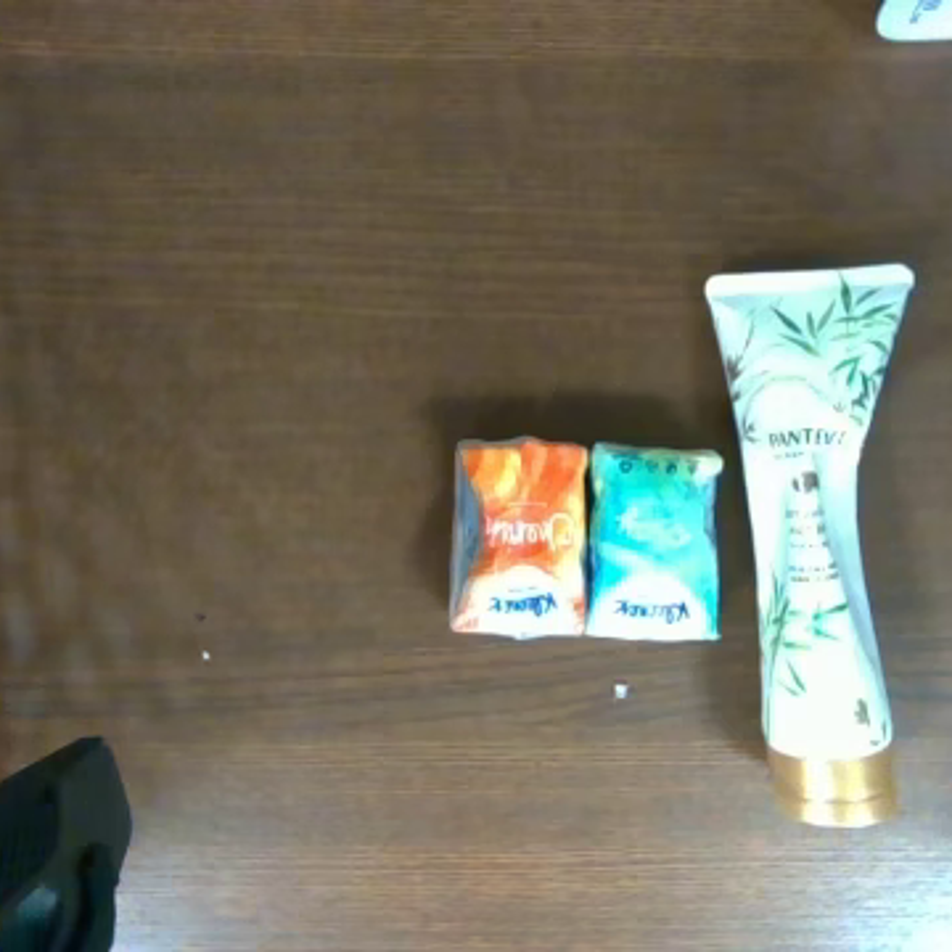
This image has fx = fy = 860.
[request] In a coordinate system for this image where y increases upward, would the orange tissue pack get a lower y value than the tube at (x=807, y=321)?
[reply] Yes
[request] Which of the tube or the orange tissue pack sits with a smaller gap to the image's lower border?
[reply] The orange tissue pack
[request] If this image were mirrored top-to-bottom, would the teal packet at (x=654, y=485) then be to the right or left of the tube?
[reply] Left
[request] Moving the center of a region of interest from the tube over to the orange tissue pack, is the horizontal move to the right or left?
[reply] Left
